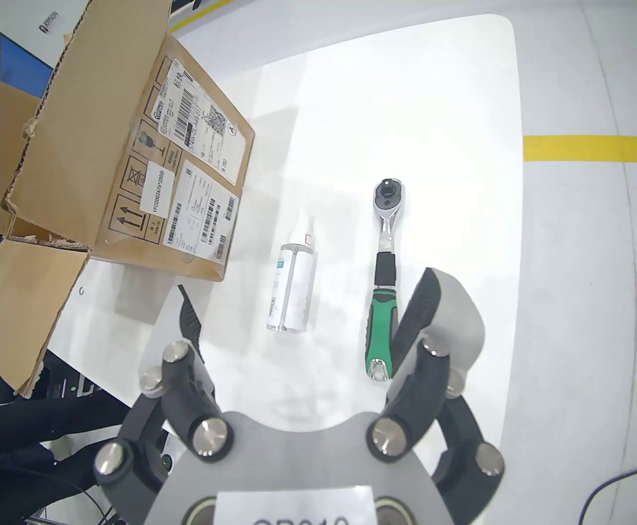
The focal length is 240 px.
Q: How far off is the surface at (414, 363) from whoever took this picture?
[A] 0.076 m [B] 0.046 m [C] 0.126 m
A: A
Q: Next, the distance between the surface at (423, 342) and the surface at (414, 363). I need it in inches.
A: 0.3 in
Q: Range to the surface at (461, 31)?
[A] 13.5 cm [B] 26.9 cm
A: B
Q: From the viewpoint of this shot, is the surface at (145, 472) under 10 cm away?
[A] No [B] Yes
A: B
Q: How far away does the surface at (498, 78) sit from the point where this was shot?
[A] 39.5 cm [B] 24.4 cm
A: B
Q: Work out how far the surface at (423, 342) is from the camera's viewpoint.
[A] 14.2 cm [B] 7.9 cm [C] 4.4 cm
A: B
